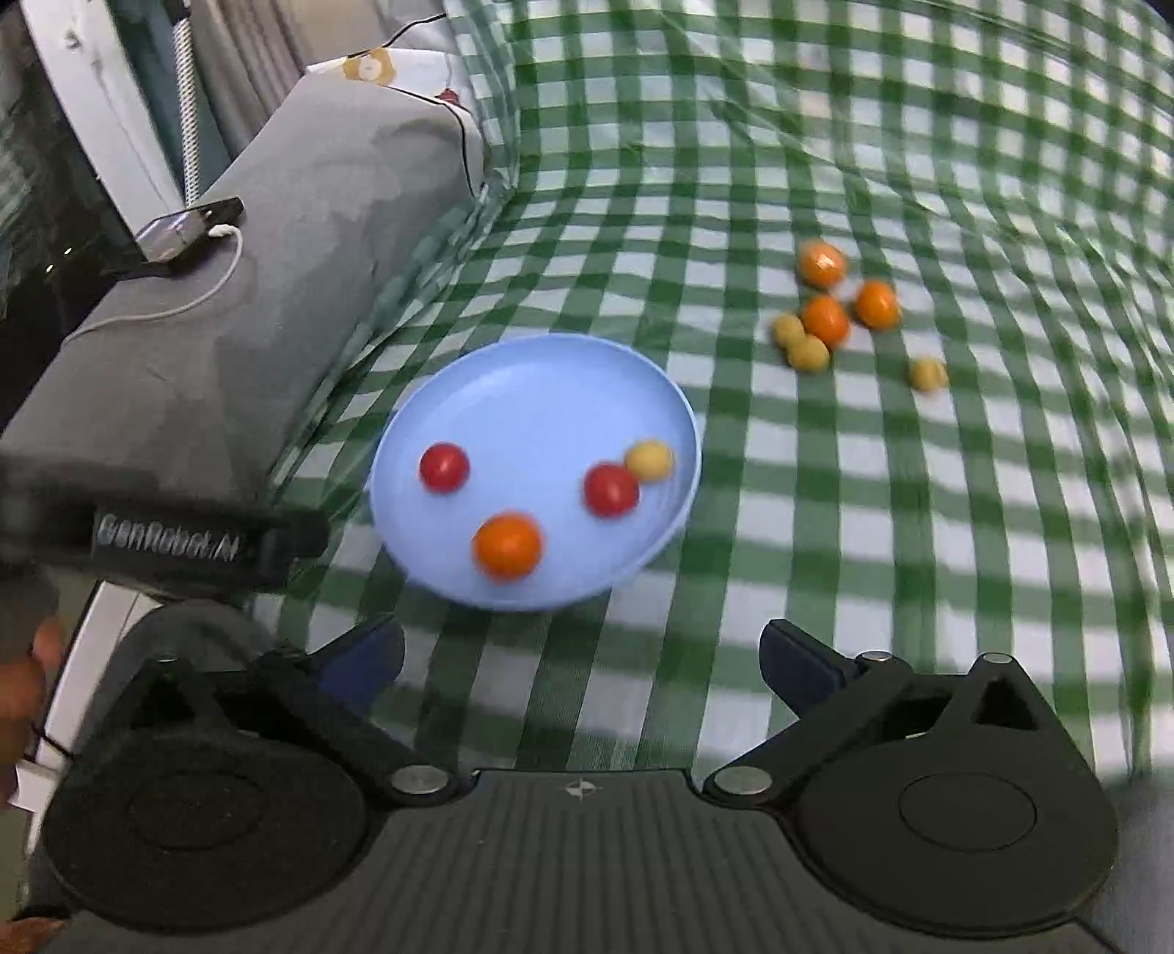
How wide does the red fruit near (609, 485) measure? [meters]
approx. 0.030 meters

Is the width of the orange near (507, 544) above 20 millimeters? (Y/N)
Y

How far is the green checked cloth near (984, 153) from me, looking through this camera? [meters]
approx. 0.400 meters

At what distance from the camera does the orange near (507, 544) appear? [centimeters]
approx. 27.7 centimeters

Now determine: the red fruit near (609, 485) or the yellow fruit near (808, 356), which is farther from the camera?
the yellow fruit

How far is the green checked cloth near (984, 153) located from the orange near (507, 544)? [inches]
approx. 25.5 inches

